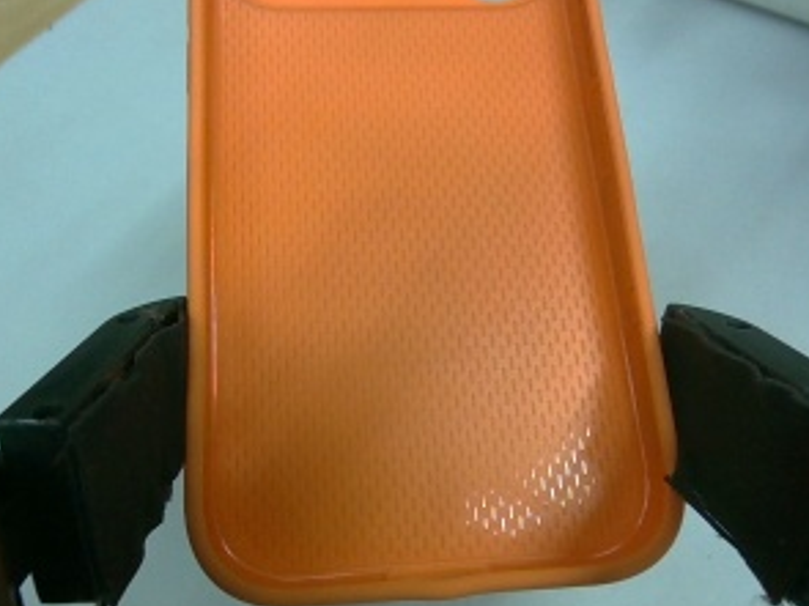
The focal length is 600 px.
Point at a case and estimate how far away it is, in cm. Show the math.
Location: (418, 261)
Edge pixels: (190, 297), (648, 297)
Size in the image = 648 - 190 = 458 px
Real size ≈ 6.9 cm
Distance from the camera = focal length * real size / size in the image = 600 * 6.9 / 458 = 9.0 cm
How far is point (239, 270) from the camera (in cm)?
9.6
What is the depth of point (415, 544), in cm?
8.7
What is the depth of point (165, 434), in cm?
7.9
